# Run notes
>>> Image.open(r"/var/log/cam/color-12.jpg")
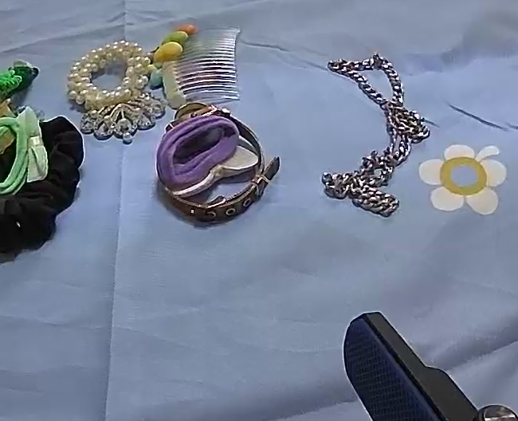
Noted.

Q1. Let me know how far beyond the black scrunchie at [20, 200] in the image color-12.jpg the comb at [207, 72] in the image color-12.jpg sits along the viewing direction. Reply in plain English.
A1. The comb at [207, 72] in the image color-12.jpg is 79mm farther back.

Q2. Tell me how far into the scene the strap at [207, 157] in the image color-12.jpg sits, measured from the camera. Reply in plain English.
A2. Roughly 248mm.

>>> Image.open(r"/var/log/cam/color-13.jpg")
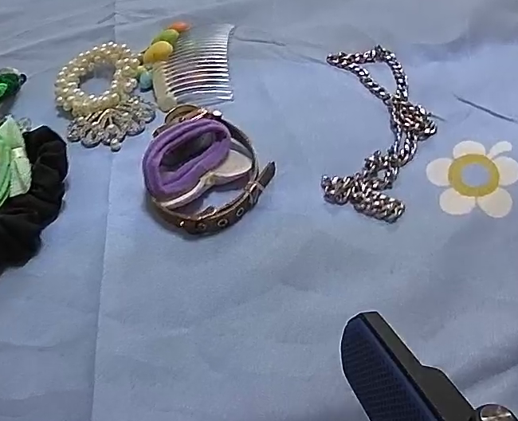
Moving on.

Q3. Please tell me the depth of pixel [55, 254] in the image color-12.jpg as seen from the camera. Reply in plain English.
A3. The depth is 226mm.

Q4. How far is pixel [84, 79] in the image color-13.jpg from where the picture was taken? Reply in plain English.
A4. The camera is 299mm from pixel [84, 79] in the image color-13.jpg.

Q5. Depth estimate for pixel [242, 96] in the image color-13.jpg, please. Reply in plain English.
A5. About 276mm from the camera.

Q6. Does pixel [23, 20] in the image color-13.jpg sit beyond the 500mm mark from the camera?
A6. no

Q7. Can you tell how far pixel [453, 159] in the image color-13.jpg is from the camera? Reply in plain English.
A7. It's roughly 230mm from the lens.

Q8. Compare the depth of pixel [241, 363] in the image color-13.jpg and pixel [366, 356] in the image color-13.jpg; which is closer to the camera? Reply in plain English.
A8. Pixel [366, 356] in the image color-13.jpg is closer.

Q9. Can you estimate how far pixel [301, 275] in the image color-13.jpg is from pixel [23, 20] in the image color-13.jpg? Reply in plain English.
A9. Roughly 327mm in a straight line.

